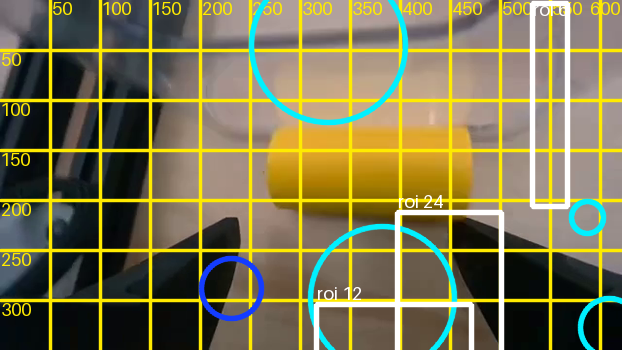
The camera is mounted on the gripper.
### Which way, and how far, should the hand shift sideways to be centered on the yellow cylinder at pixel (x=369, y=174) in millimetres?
Right 6 millimetres.

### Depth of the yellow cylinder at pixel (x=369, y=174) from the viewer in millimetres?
92 millimetres.

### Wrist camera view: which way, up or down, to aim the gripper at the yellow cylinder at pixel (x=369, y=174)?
Up.

